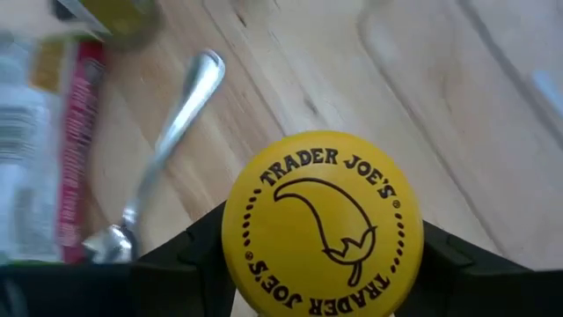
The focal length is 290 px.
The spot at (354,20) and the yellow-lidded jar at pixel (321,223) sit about 17.3 cm from each other.
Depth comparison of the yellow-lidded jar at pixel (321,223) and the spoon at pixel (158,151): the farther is the spoon.
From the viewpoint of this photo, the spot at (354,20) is 19.5 cm away.
